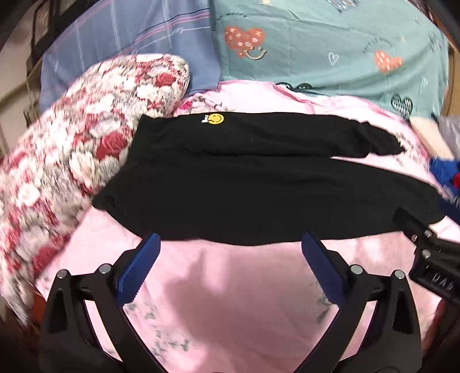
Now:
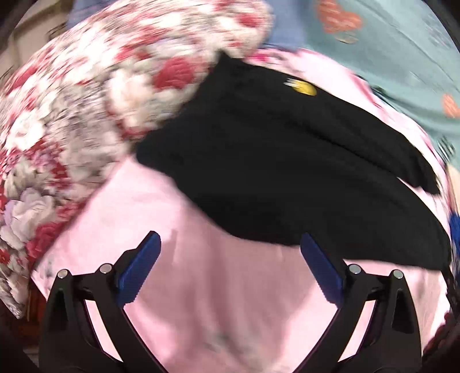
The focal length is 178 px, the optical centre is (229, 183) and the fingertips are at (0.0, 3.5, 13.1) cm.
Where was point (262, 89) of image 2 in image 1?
[175, 135]
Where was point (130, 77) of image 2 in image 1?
[82, 155]
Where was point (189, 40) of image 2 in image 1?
[117, 117]
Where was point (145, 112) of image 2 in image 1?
[95, 176]
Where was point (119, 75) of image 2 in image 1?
[75, 156]
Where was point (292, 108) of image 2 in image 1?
[207, 139]
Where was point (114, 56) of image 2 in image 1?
[72, 142]
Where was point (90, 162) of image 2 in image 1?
[68, 210]
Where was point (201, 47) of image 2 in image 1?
[125, 120]
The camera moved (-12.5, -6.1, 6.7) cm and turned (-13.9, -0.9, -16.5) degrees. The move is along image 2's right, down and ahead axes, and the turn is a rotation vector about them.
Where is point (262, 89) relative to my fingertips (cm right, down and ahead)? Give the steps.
In image 1: (175, 135)
Lens distortion: too large to triangulate
Depth by eye ≈ 27.6 cm
Right of the camera ≈ 5.8 cm
Down from the camera ≈ -16.3 cm
From the fingertips = (right, down, depth) − fingertips = (5.8, -16.3, 27.6) − (0.0, 3.5, 13.1) = (5.8, -19.8, 14.5) cm
Between the fingers? no
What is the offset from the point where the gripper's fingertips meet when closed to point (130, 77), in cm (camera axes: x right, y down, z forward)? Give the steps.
In image 1: (82, 155)
Lens distortion: too large to triangulate
Depth by eye ≈ 15.0 cm
Right of the camera ≈ -11.1 cm
Down from the camera ≈ -11.9 cm
From the fingertips = (right, down, depth) − fingertips = (-11.1, -11.9, 15.0) − (0.0, 3.5, 13.1) = (-11.1, -15.4, 1.9) cm
Between the fingers? no
